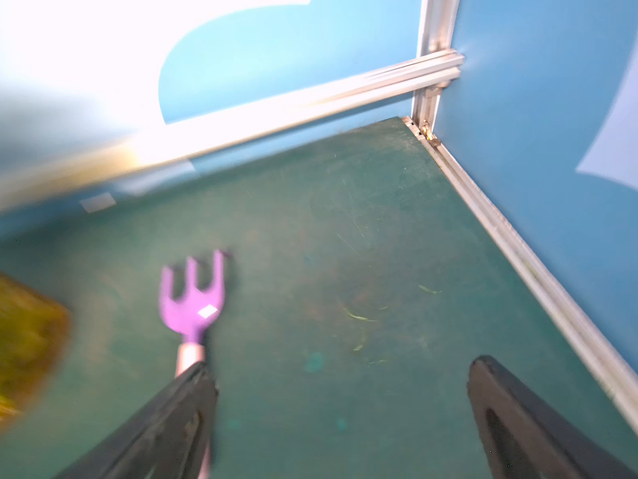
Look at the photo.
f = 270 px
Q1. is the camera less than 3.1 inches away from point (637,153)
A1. no

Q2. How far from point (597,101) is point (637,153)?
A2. 1.9 inches or so.

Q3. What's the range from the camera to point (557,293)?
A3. Maybe 10.7 inches.

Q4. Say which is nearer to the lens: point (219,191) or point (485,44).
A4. Going with point (485,44).

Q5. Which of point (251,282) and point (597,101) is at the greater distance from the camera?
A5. That would be point (251,282).

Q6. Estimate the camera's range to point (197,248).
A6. Somewhere near 15.0 inches.

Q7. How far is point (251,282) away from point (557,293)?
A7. The distance is about 13.5 inches.

